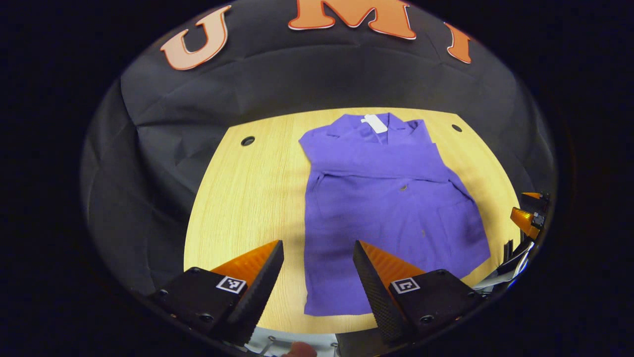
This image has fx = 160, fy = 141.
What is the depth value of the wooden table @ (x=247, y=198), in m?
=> ~0.375 metres
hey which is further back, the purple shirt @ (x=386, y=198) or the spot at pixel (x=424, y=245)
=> the purple shirt @ (x=386, y=198)
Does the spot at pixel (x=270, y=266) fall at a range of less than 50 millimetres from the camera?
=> no
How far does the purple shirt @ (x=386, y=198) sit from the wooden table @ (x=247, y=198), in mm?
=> ~330 millimetres
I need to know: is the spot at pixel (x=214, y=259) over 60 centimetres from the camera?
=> no
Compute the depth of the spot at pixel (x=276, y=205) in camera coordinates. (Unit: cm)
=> ~35.5 centimetres
